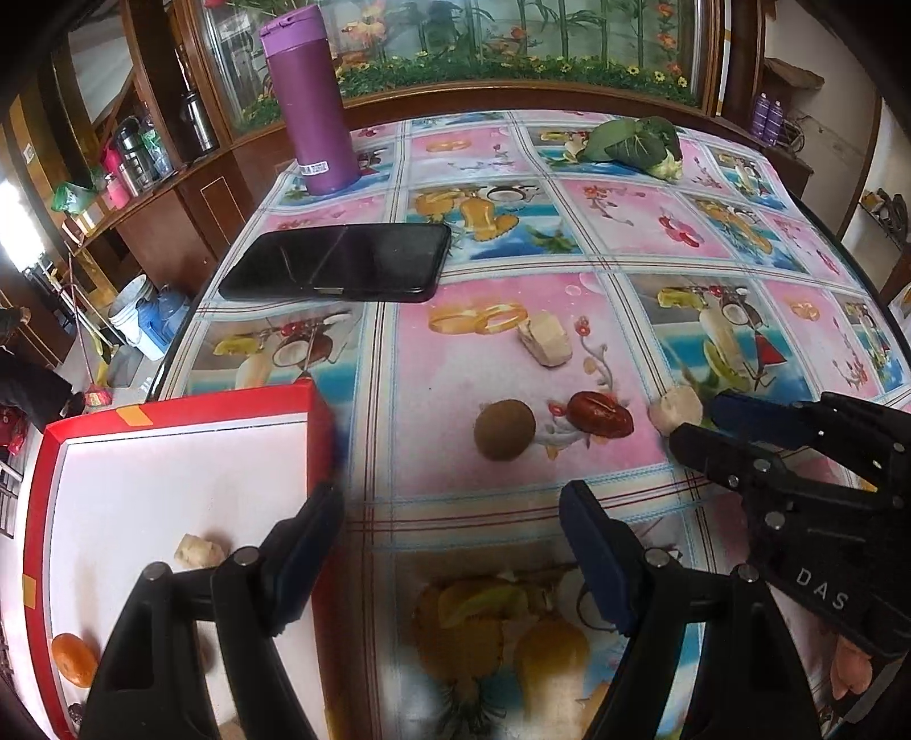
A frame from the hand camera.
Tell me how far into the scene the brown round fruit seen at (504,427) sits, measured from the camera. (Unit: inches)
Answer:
5.4
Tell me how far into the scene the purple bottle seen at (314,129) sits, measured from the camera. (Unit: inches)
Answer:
9.9
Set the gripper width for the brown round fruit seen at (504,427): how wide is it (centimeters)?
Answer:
2.5
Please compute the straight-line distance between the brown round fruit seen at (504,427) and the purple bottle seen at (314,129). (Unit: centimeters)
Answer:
33.4
